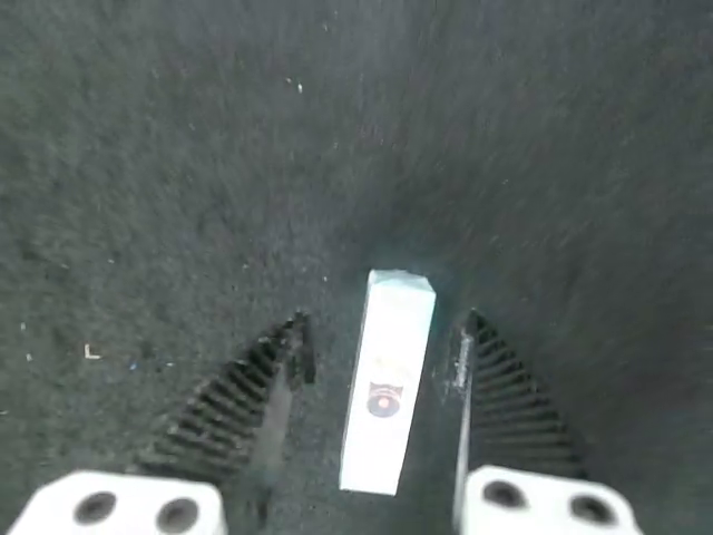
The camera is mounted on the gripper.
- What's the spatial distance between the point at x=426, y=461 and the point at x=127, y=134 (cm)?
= 12.6
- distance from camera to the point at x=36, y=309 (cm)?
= 14.3
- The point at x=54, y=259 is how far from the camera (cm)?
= 13.9
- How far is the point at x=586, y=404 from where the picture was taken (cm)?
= 15.0
